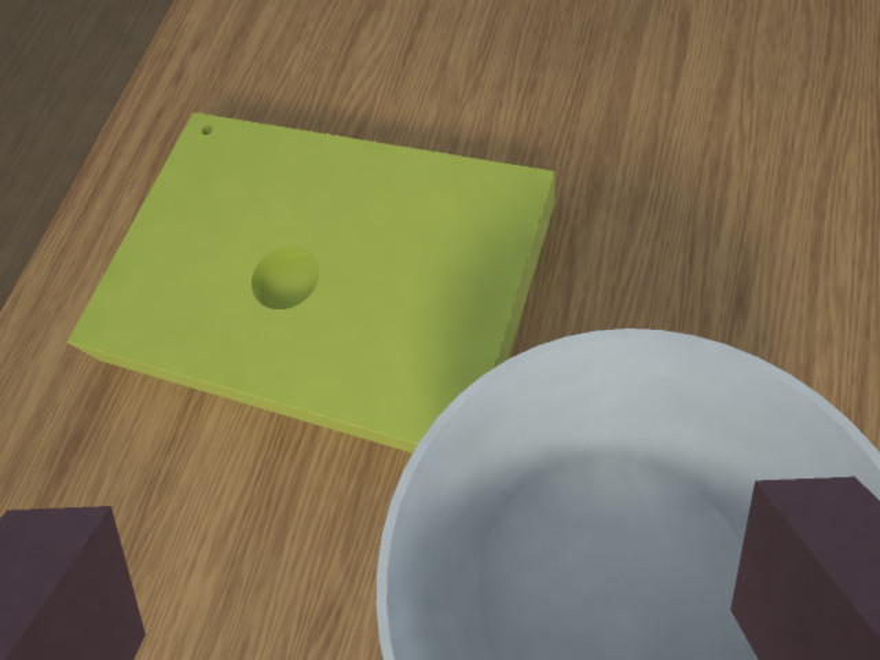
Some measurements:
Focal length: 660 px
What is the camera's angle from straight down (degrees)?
25°
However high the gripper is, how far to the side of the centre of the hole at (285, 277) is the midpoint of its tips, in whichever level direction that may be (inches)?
7.2 inches
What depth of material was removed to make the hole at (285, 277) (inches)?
0.5 inches
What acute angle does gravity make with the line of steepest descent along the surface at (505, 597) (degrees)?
90°
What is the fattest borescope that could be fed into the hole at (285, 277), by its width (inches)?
1.4 inches
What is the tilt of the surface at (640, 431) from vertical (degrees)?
12°
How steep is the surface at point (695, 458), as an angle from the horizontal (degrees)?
78°
